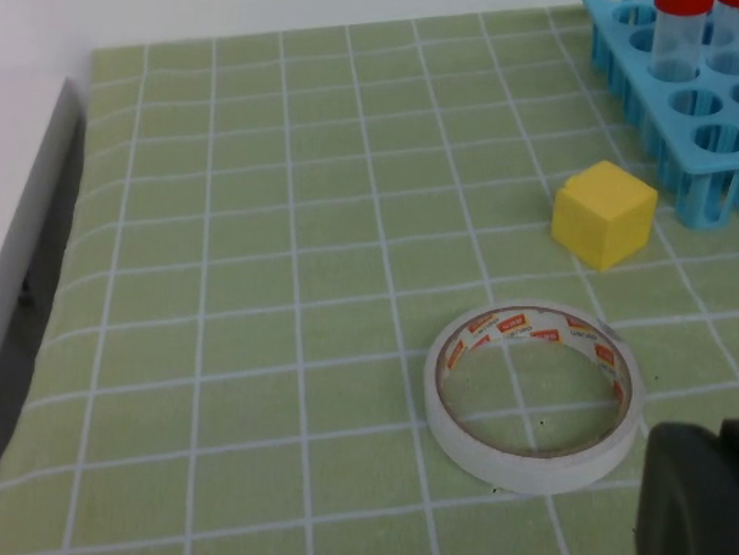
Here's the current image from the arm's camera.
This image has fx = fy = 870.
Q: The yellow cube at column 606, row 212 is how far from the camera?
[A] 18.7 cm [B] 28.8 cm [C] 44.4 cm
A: C
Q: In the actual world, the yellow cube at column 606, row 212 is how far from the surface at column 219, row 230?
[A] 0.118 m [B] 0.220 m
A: B
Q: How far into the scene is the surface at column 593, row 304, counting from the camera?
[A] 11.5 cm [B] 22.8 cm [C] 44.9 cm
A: C
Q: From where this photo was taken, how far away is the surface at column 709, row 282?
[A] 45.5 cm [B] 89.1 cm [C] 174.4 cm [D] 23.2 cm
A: A
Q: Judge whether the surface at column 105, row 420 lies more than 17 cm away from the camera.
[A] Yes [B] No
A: A
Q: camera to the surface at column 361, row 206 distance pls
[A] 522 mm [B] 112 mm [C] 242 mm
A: A
